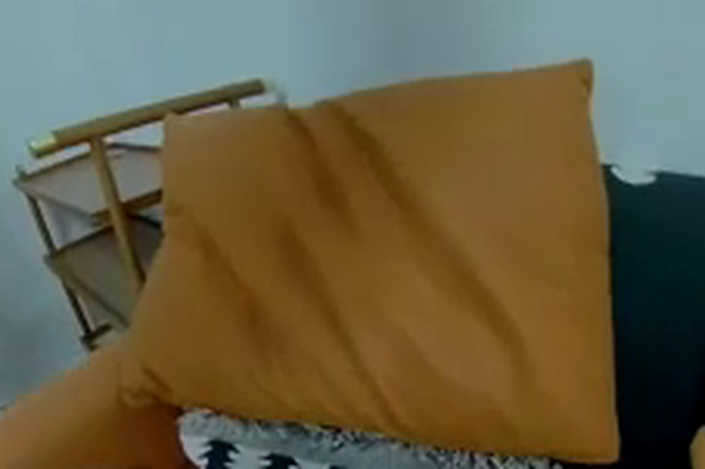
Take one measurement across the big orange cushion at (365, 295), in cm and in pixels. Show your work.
Actual span ≈ 33.9 cm
Edges: (356, 94), (371, 429)
Apparent span = sqrt((371 - 356)^2 + (429 - 94)^2) = 335 px
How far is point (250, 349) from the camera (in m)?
0.440
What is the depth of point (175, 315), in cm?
47.5
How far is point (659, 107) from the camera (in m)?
0.386
